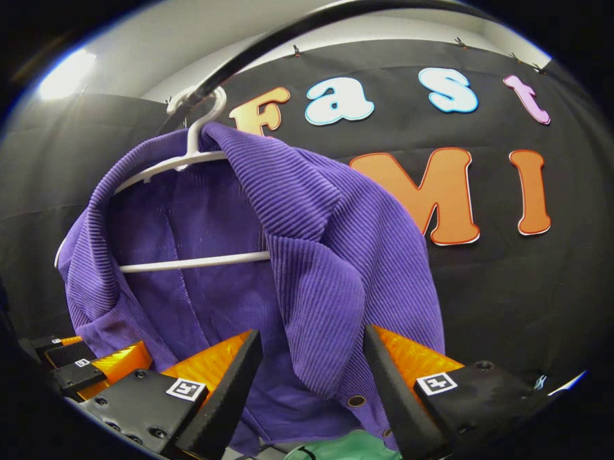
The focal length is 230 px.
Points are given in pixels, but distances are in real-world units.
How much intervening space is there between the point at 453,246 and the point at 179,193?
2.231 feet

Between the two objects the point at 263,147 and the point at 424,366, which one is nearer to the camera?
the point at 424,366

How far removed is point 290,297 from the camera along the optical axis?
0.180 m

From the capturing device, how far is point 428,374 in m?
0.070

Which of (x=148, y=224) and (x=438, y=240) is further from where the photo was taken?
(x=438, y=240)

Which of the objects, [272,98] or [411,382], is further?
[272,98]

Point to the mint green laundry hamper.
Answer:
[340,455]

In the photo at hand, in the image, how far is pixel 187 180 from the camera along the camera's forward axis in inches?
7.65

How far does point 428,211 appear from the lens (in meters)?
0.575

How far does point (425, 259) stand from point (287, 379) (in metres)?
0.238

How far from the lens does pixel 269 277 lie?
206 millimetres

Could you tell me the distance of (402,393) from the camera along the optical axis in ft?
0.197

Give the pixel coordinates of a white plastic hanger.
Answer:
(187,160)

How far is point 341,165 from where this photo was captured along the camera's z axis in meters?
0.186

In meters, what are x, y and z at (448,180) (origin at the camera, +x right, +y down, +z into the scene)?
(0.420, -0.172, 0.544)

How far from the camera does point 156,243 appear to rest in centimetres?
21.6

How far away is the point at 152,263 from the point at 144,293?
0.179 ft

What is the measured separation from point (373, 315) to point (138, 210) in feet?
0.939

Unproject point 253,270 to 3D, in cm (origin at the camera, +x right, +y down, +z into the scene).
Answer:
(-5.4, 4.6, 21.1)
